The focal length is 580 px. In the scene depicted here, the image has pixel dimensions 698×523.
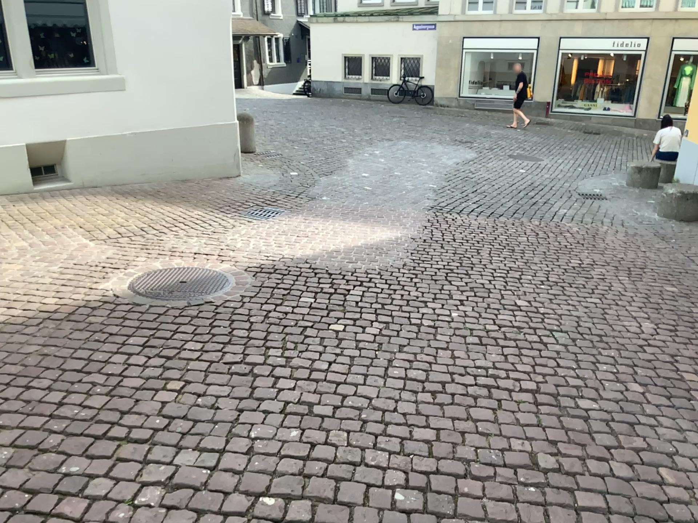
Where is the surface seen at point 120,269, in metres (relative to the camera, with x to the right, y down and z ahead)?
(-1.75, 0.06, 4.53)

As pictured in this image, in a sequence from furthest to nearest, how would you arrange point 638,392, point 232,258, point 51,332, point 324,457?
point 232,258, point 51,332, point 638,392, point 324,457

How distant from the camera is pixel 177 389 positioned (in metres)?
2.81

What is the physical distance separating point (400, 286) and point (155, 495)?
2762 mm

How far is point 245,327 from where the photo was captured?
359 centimetres

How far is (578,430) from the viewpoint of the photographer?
8.57ft

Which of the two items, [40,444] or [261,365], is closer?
[40,444]

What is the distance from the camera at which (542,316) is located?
4.04m

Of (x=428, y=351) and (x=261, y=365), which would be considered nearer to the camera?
(x=261, y=365)

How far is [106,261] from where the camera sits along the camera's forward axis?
4.72 meters

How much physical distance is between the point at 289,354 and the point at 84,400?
1066 millimetres

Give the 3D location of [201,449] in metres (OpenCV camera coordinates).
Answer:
(-0.58, 0.76, 2.36)

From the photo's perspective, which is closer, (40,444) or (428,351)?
(40,444)

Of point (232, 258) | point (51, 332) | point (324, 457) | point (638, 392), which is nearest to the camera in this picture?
point (324, 457)

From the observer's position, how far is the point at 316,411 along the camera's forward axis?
2678 millimetres

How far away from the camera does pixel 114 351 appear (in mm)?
3170

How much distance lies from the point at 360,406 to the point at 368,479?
1.78 ft

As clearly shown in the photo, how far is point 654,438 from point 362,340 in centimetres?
159

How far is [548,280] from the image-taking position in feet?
15.9

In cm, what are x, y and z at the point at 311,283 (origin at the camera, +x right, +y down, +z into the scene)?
(-25, 17, 446)

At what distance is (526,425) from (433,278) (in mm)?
2200

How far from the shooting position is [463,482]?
7.30ft

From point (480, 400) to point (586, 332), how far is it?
4.40 feet
